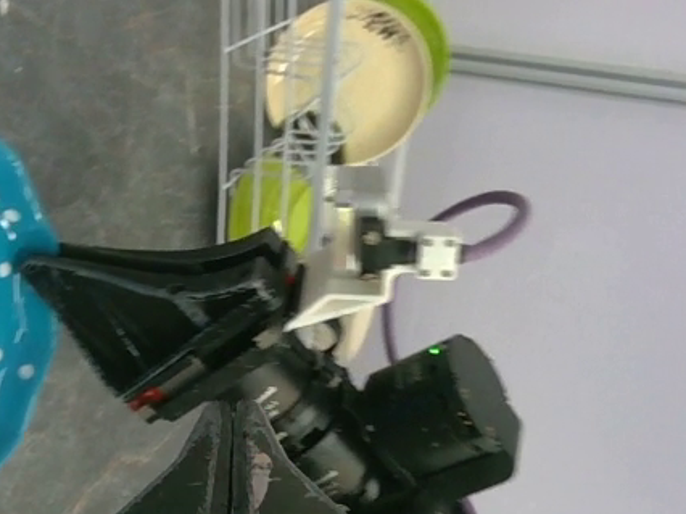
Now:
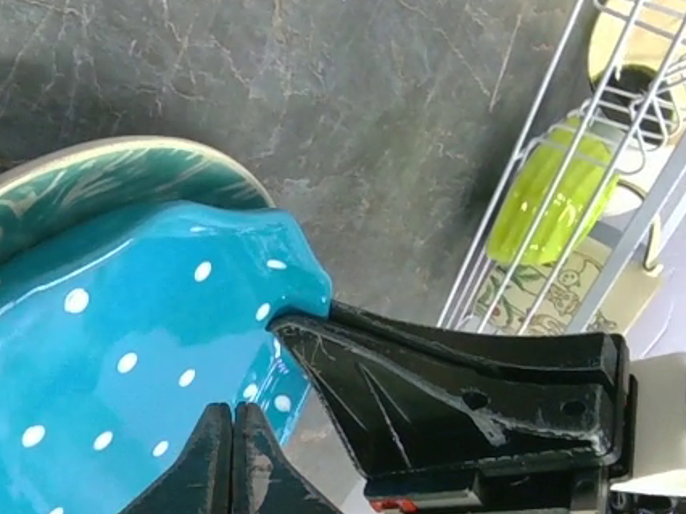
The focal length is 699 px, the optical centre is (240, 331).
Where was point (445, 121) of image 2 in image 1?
[153, 164]
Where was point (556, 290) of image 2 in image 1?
hidden
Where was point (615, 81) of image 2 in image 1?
[297, 125]
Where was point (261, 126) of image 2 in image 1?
out of view
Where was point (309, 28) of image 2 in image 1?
out of view
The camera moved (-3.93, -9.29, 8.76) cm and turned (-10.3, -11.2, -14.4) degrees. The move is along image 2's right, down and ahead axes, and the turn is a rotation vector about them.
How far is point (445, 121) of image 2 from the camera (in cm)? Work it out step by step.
Match in image 1: (153, 164)
Lens distortion: small
With the camera's turn undone = (153, 164) rotated by (10.3, 11.2, 14.4) degrees = (352, 24)
Shift in y = 24 − 121 = -97 px
Pixels from centre = 24 − 331 = -307 px
Depth = (focal length × move down − pixels from centre × move ahead) ÷ shift = (699 × (-9.29) − (-307) × 8.76) ÷ (-97) = (-6493.71 − (-2689.32)) ÷ (-97) = -3804.39 ÷ (-97) = 39.2 cm
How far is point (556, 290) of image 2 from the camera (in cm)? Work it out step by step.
Match in image 1: hidden, so can't triangulate
Estimated depth ≈ 53.5 cm
